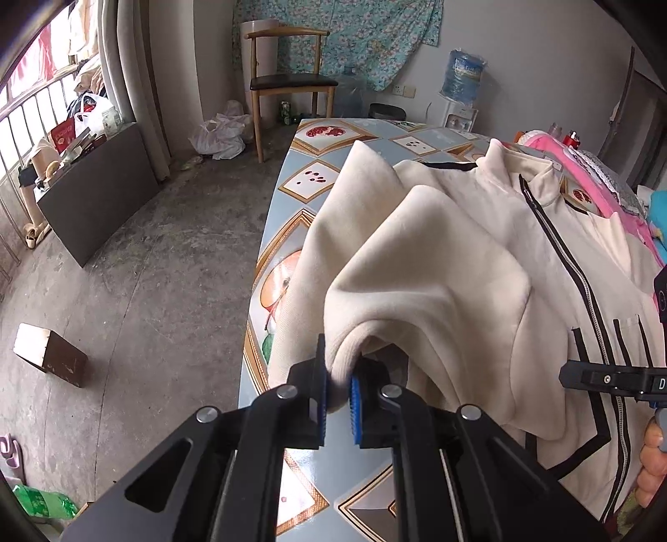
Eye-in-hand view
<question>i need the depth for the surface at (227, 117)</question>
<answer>115 centimetres</answer>
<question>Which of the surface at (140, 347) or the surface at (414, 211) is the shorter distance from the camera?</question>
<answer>The surface at (414, 211)</answer>
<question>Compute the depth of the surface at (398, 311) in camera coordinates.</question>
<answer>10 centimetres</answer>
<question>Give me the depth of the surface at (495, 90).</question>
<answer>126 centimetres</answer>
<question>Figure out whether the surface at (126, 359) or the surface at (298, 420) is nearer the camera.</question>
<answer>The surface at (298, 420)</answer>
